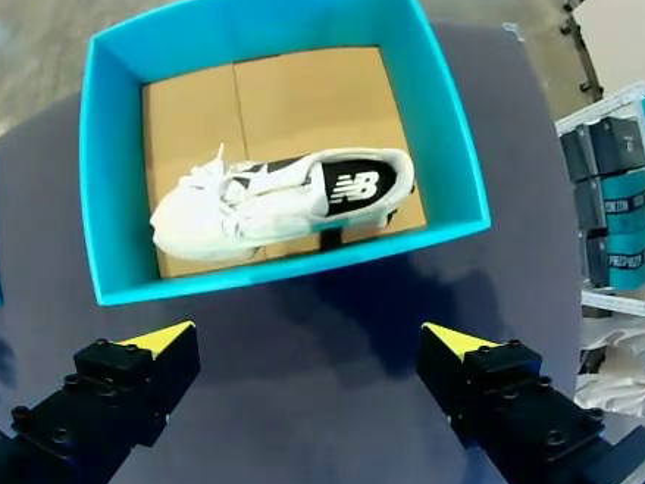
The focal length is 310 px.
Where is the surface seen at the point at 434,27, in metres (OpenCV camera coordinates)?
(0.190, -0.348, 0.396)

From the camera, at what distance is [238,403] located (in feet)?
1.242

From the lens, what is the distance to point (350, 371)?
1.275 ft

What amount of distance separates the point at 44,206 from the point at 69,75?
142.3cm

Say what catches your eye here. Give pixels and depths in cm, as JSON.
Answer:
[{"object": "shoe", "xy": [260, 200], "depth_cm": 27.9}, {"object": "table", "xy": [290, 421], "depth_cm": 38.4}, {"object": "shoebox", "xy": [260, 9], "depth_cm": 27.4}]

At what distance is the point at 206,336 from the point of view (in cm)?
37.5

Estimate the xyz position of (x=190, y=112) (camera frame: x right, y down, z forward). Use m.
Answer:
(-0.178, -0.172, 0.362)

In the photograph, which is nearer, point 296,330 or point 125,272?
point 125,272

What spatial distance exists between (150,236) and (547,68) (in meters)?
2.098

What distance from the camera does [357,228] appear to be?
0.374m

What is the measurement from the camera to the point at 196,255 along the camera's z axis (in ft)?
1.031

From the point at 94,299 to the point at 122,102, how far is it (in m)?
0.283

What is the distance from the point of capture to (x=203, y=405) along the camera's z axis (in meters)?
0.375

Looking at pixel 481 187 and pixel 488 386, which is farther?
pixel 481 187

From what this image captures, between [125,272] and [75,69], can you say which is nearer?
[125,272]

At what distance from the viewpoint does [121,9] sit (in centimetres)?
108.1

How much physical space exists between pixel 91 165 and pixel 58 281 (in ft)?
0.870

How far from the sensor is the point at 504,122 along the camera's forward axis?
0.405m
